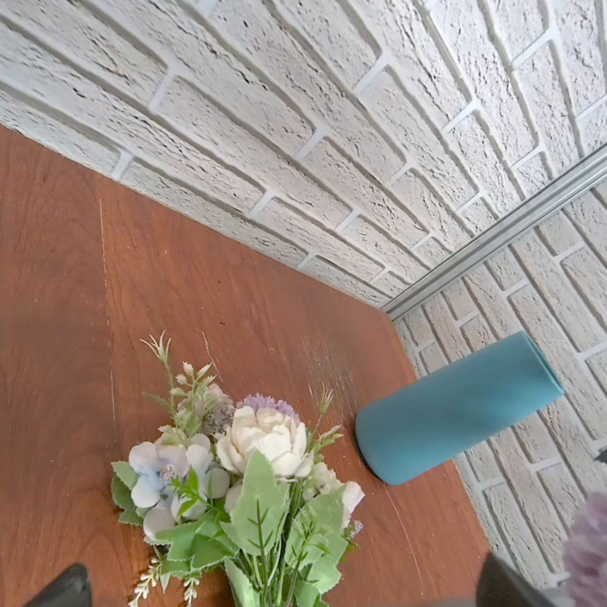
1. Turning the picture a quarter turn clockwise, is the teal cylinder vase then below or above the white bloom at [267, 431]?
below
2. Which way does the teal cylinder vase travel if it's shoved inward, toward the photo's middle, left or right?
left
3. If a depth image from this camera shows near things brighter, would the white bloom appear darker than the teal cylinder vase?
no
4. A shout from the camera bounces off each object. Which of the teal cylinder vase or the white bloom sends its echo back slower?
the teal cylinder vase
